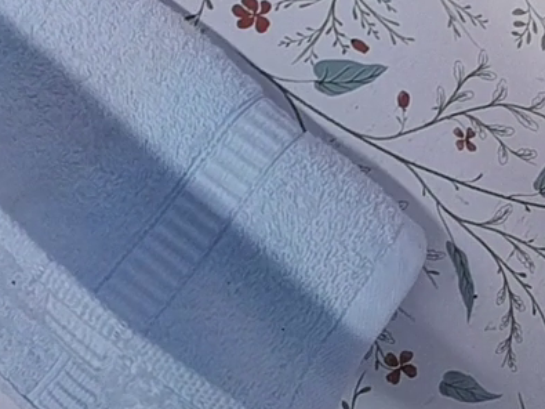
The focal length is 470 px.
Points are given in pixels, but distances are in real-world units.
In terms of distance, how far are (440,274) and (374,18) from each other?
0.385ft

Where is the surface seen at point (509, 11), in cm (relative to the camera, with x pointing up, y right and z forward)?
(10.1, 12.0, 20.7)

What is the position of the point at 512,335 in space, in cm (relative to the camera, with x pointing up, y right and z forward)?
(-5.8, 10.7, 18.5)

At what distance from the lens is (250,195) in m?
0.178

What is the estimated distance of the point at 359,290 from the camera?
0.175m

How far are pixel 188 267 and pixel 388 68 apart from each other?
0.119m

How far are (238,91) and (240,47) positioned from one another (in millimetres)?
24

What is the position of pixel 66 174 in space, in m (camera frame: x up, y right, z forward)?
(0.012, -0.082, 0.176)

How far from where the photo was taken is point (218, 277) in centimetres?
17.4

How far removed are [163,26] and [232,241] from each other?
0.095m

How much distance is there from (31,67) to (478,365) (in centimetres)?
23.4

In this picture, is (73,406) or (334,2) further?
(334,2)

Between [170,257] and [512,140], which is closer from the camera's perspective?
[170,257]

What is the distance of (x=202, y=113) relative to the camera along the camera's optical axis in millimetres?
182

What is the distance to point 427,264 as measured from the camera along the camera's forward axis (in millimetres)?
187

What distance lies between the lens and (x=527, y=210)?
0.193 m

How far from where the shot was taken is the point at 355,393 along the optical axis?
0.584ft

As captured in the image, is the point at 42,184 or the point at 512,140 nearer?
the point at 42,184

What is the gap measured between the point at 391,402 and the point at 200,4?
7.46 inches

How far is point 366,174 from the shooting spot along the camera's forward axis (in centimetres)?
19.0

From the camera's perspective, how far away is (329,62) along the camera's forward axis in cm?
19.6
